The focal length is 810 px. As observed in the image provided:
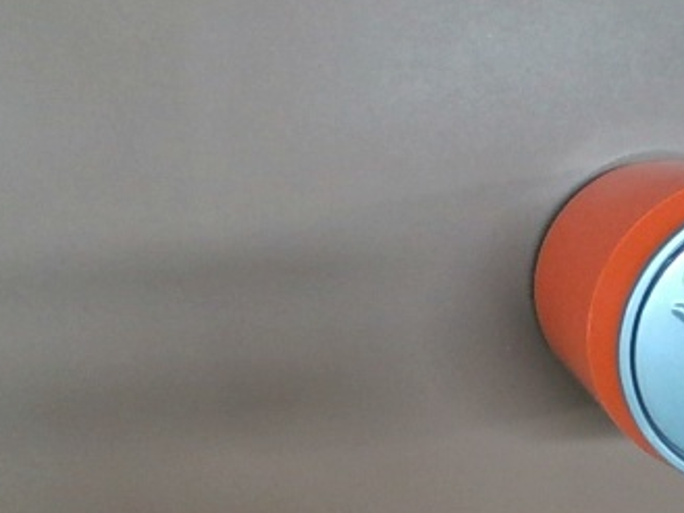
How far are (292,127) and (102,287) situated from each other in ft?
0.630

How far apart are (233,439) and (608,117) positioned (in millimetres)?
375

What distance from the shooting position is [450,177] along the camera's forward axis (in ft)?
1.953

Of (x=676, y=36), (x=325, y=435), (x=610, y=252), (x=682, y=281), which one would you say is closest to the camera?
(x=682, y=281)

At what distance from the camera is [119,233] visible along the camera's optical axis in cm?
61.9

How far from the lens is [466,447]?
62.3 cm

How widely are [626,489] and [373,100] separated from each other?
0.359 metres

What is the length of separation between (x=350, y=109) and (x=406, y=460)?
0.274 metres

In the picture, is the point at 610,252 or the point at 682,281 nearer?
the point at 682,281

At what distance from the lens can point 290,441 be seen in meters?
0.632

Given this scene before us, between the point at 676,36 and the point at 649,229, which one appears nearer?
the point at 649,229

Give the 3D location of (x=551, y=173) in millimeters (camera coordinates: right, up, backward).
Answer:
(153, 60, -589)

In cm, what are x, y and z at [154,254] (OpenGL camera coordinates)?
(-14.3, 0.1, -62.0)

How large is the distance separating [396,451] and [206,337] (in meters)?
0.173

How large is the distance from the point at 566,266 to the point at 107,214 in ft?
1.119

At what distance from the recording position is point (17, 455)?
25.69 inches

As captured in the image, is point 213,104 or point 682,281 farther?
point 213,104

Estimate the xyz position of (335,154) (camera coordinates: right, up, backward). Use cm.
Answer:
(-0.4, 7.4, -60.0)

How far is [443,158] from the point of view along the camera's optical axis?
594mm

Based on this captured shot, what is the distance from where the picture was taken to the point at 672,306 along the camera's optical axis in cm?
41.1

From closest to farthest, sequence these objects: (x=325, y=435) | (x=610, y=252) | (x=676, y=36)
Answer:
1. (x=610, y=252)
2. (x=676, y=36)
3. (x=325, y=435)

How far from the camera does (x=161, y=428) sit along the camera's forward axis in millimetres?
639

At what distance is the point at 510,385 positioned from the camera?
2.011 feet
